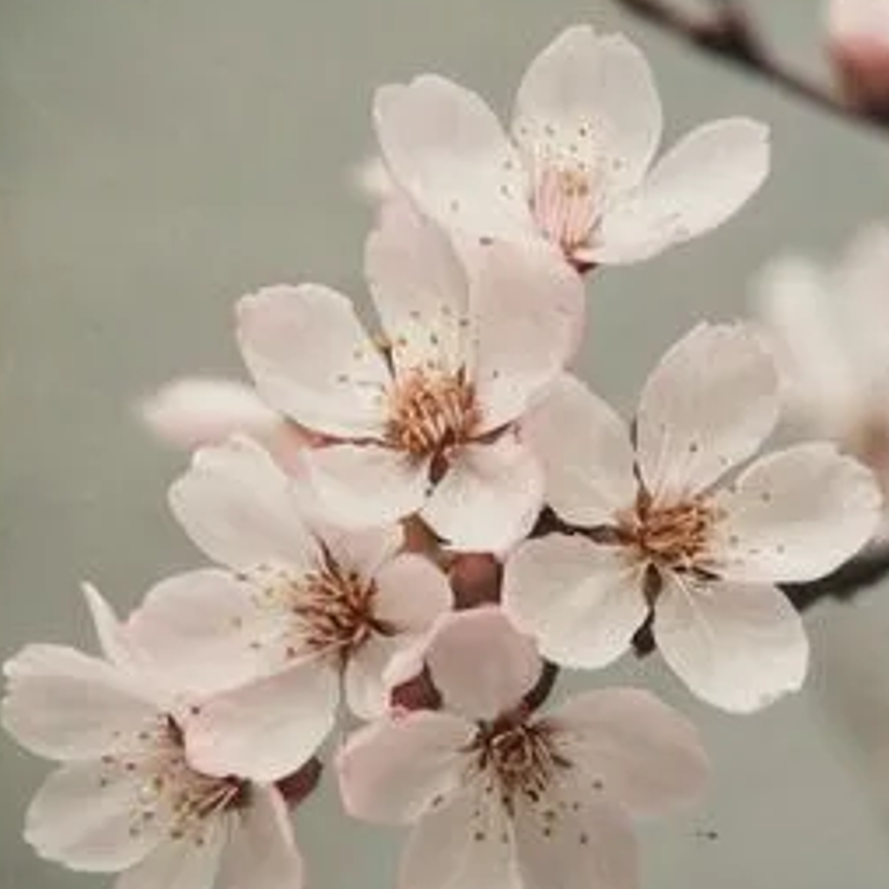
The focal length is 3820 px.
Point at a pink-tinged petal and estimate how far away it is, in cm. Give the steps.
Location: (684, 194)
Opposite edges: (593, 260), (764, 131)
Apparent size = √((764 - 593)² + (260 - 131)²) = 214 px
Real size ≈ 1.9 cm
Depth = focal length × real size / apparent size = 3820 × 1.9 / 214 = 33.9 cm
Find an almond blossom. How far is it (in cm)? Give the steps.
Location: (568, 155)
Opposite edges: (379, 138), (764, 176)
Apparent size = √((764 - 379)² + (176 - 138)²) = 387 px
Real size ≈ 3.3 cm
Depth = focal length × real size / apparent size = 3820 × 3.3 / 387 = 32.6 cm
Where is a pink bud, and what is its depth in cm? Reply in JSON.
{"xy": [876, 36], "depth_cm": 34.0}
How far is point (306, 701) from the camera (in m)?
0.32
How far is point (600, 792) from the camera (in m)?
0.33
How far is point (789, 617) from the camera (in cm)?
32.7
